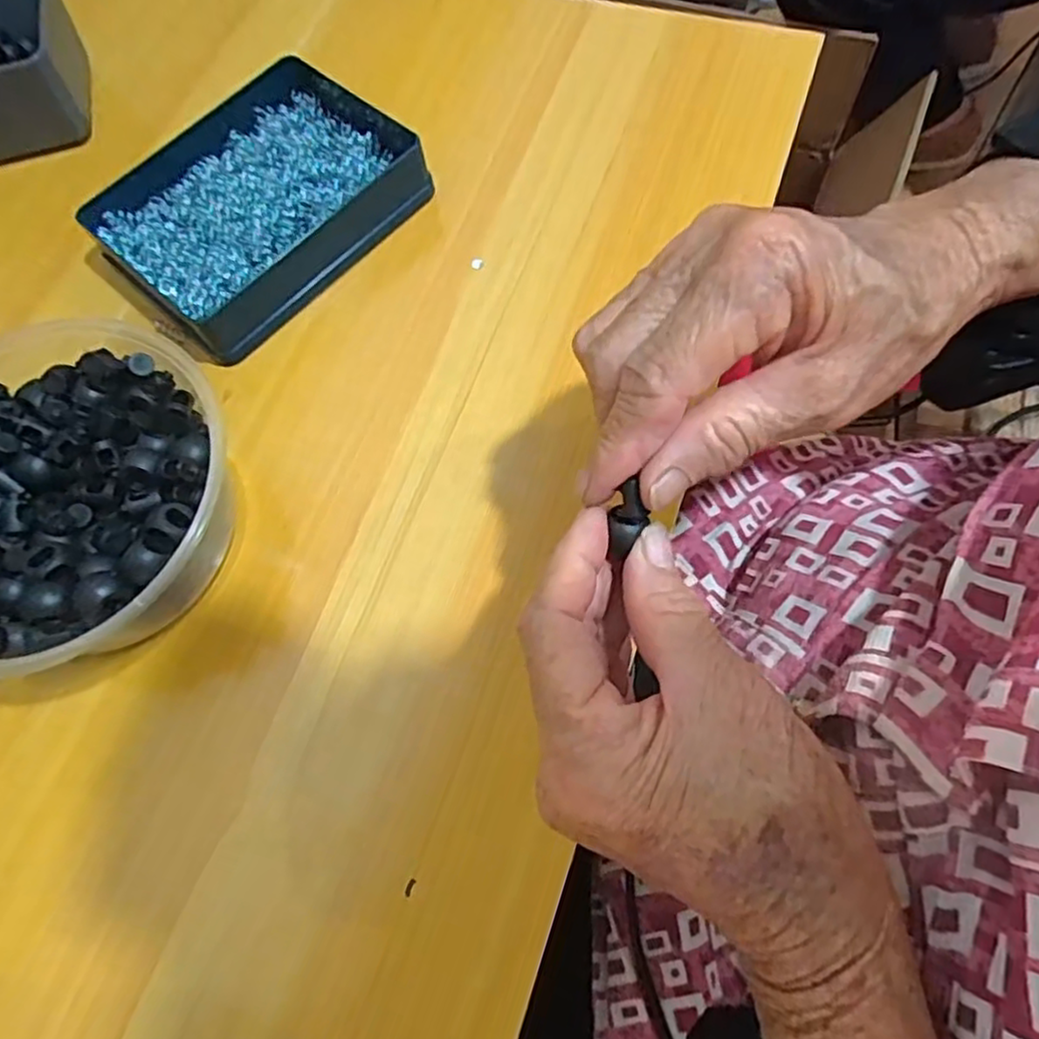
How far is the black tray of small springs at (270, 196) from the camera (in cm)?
36.5
